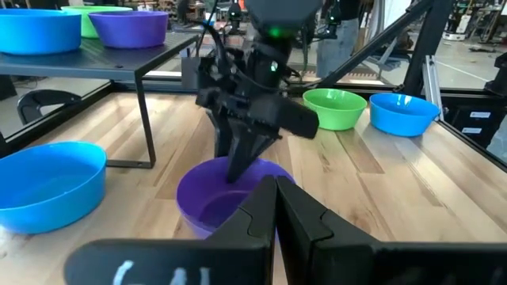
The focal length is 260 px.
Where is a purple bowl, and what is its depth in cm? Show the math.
Pixel: (129, 28)
Edge pixels: (96, 29), (165, 29)
Apparent size = 165 - 96 = 69 px
Actual size ≈ 10.1 cm
Distance = focal length · actual size / apparent size = 260 · 10.1 / 69 = 38.1 cm
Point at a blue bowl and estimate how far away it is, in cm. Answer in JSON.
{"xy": [53, 173], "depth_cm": 31.5}
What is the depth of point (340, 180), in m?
0.346
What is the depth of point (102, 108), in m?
0.526
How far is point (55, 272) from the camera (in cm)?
21.7
